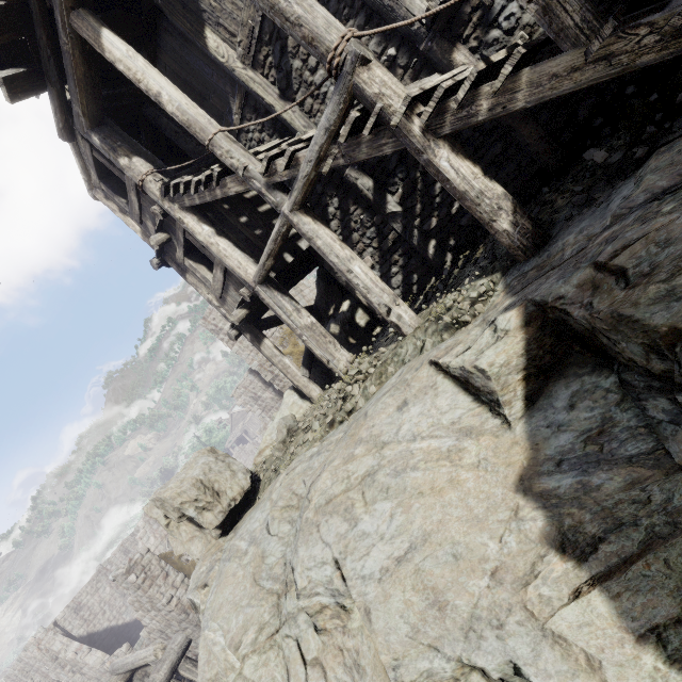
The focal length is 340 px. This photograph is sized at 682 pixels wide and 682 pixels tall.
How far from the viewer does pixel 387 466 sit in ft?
13.2

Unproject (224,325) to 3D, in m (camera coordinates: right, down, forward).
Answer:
(-7.97, -1.05, 23.28)

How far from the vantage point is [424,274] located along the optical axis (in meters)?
7.78

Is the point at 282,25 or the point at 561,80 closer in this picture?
the point at 561,80

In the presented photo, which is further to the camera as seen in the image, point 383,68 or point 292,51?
point 292,51

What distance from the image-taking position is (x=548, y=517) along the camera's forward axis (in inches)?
107

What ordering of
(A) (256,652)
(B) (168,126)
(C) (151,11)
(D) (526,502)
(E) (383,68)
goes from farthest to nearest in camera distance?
(B) (168,126) → (C) (151,11) → (A) (256,652) → (E) (383,68) → (D) (526,502)

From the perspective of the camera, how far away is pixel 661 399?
2.48m

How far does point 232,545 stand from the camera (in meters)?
6.59

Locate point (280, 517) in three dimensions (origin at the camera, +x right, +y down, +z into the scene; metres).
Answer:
(-0.98, 2.88, 5.58)

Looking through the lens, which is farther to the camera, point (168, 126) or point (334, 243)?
point (168, 126)

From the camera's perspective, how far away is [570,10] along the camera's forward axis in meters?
2.85

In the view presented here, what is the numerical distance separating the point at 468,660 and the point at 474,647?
11cm

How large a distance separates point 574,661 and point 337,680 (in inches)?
110

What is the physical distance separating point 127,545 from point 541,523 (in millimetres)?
40652

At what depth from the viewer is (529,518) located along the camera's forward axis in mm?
2803

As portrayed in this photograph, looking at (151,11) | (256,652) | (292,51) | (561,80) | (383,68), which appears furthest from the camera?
(151,11)

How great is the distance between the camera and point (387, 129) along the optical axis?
165 inches

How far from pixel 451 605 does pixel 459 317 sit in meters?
3.20

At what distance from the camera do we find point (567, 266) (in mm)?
3268

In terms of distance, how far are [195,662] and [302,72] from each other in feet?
52.4

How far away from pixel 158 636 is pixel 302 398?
652 inches

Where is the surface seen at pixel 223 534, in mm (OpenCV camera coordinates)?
(-2857, 4693, 8273)
